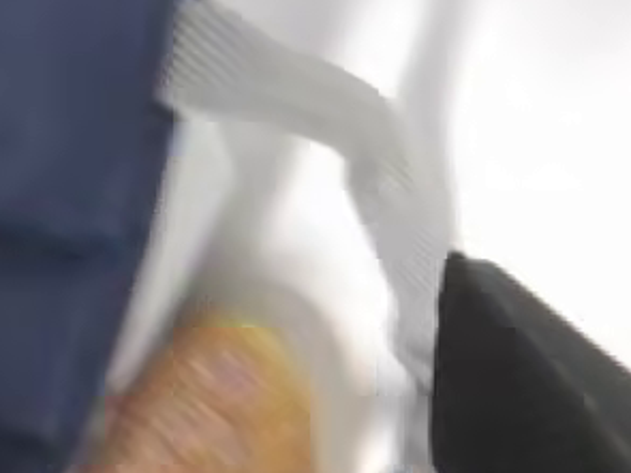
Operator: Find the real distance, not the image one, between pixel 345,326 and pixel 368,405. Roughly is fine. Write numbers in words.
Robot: two centimetres
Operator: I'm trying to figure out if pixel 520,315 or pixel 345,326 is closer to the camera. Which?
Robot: pixel 520,315
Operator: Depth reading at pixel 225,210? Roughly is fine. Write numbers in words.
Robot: twenty-nine centimetres
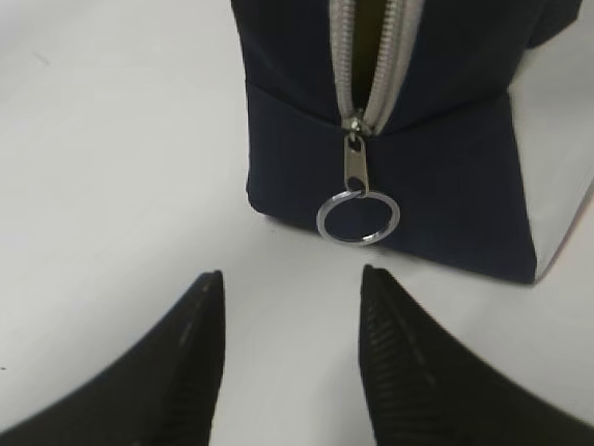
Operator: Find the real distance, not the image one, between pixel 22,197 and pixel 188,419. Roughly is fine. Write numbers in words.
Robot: twenty-seven centimetres
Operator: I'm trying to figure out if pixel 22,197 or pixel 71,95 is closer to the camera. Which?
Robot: pixel 22,197
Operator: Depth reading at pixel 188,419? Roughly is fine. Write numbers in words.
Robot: nine centimetres
